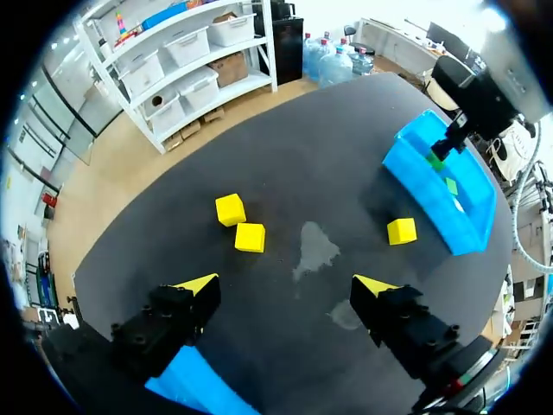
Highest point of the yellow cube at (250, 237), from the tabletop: 2.9cm
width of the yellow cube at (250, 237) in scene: 3.4cm
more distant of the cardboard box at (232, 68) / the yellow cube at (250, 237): the cardboard box
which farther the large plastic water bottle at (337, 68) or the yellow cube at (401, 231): the large plastic water bottle
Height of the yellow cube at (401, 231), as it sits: 3.1cm
